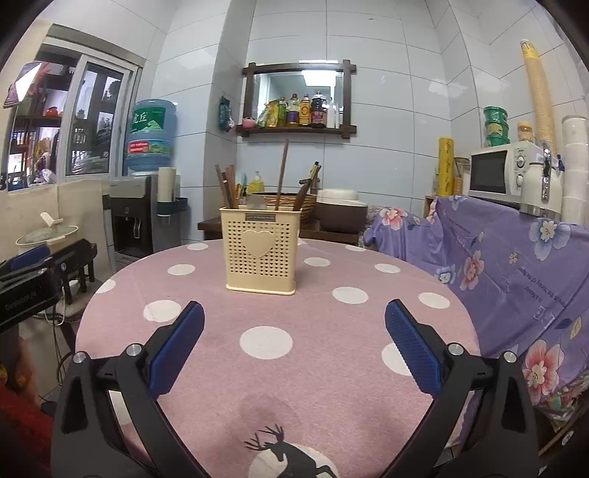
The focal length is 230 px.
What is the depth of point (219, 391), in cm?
18.4
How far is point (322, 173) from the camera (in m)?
1.390
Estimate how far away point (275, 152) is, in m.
1.408
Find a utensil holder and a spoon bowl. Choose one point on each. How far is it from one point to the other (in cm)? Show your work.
Utensil holder: pixel (260, 250), depth ≈ 39.3 cm
Spoon bowl: pixel (256, 202), depth ≈ 39.8 cm
Difference in the image plane ≈ 8.5 cm
Depth difference = 39.8 - 39.3 = 0.5 cm
Total distance = √(difference in the image plane² + depth difference²) = √(8.5² + 0.5²) = 8.5 cm
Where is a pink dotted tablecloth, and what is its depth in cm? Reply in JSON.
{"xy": [316, 371], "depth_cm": 22.5}
